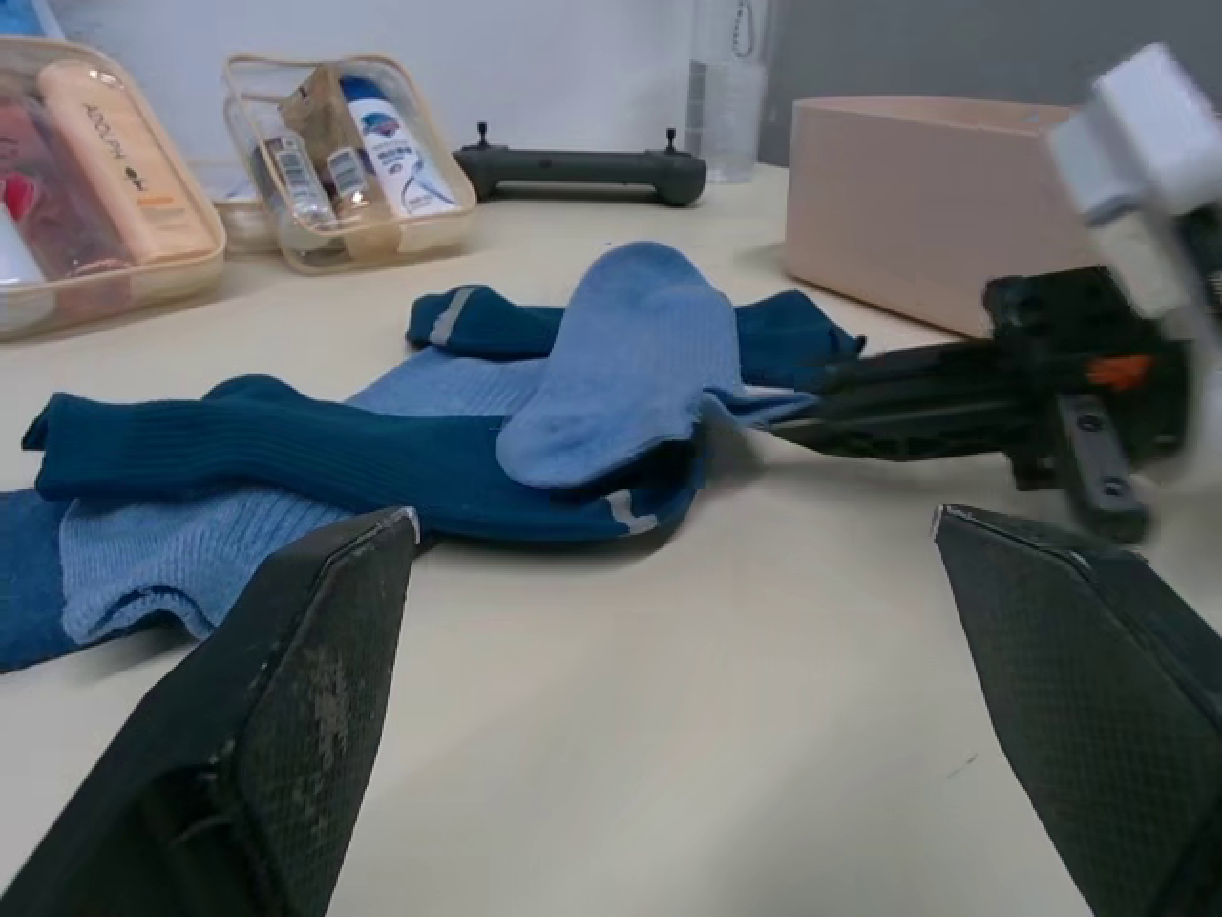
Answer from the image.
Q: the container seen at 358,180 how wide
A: Roughly 12.2 cm
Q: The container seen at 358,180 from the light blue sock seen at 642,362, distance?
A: Roughly 26.7 cm
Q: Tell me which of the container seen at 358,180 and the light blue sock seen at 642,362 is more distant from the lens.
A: The container
